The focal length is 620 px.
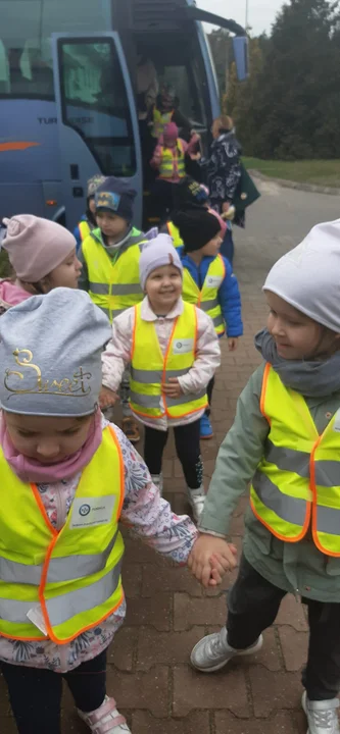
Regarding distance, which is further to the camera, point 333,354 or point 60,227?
point 60,227

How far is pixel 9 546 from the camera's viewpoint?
157 centimetres

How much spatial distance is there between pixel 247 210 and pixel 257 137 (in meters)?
20.6

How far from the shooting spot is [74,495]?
1563 mm

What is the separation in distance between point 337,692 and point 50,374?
1.47 meters

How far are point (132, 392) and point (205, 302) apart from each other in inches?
37.6

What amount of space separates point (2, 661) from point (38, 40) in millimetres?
7178

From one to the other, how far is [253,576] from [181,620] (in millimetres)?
717

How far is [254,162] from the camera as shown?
31.9 meters

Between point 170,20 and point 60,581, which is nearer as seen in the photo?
point 60,581

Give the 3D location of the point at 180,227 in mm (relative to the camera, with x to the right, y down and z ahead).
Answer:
(60, -817, 3609)

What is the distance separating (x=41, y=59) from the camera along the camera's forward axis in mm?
7102

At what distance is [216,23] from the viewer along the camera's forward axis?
7.42m

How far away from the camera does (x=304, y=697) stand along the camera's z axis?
2.13 metres

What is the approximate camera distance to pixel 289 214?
50.2 feet

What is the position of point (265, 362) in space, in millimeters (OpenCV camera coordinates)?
(275, -13, 1761)

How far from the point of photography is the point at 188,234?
3.62 meters

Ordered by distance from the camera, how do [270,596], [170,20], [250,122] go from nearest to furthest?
[270,596] < [170,20] < [250,122]

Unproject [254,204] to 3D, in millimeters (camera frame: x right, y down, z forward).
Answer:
(2382, -4577, 17297)

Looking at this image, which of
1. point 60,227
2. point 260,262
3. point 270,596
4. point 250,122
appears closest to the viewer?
point 270,596

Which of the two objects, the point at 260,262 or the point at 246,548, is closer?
the point at 246,548

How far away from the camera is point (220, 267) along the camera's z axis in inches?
147

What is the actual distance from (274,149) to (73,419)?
118 ft
